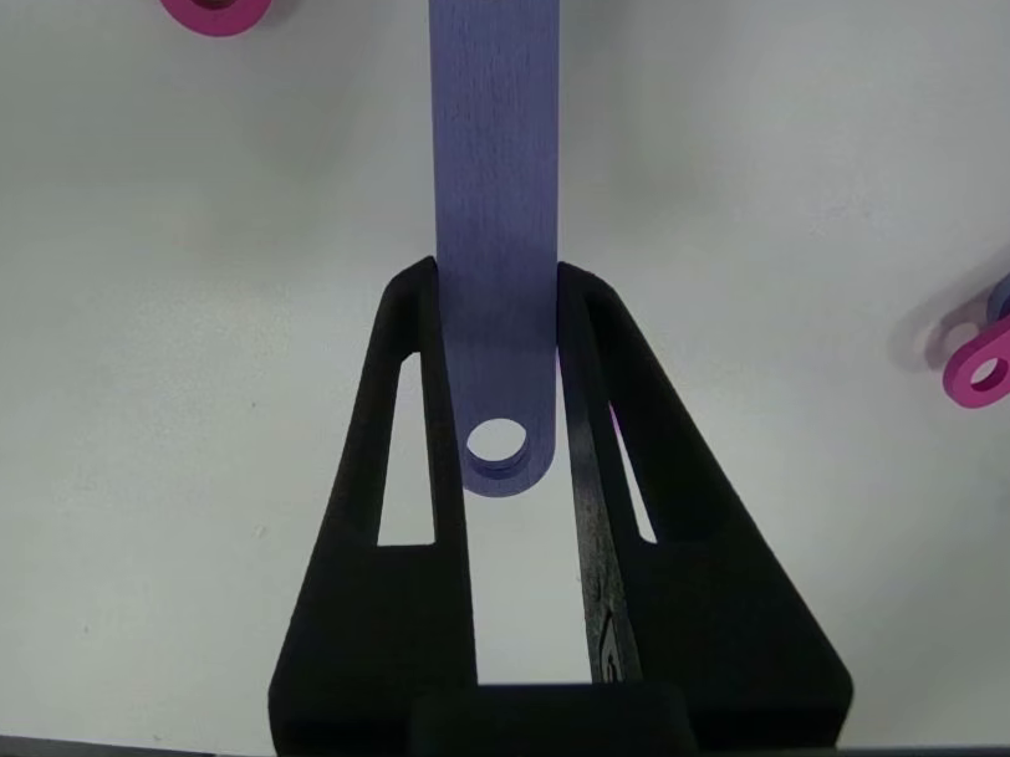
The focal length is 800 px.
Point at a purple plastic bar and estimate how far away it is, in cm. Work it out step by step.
Location: (491, 34)
Opposite edges: (435, 193), (556, 193)
Size in the image = 556 − 435 = 121 px
Real size ≈ 1.7 cm
Depth = focal length × real size ÷ size in the image = 800 × 1.7 ÷ 121 = 11.2 cm
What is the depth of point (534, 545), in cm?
20.0
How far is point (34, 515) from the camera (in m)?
0.167
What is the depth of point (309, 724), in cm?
6.5
